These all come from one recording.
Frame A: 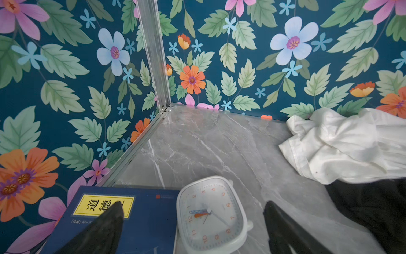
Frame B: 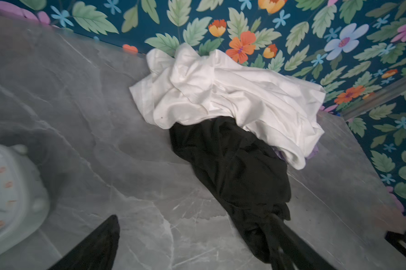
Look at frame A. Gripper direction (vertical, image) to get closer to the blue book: down.
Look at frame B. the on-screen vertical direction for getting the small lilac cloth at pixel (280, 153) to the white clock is down
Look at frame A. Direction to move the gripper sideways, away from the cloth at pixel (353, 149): left.
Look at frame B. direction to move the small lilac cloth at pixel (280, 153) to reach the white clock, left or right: left
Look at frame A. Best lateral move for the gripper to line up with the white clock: right.
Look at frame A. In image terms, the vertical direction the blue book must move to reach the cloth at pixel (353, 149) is up.
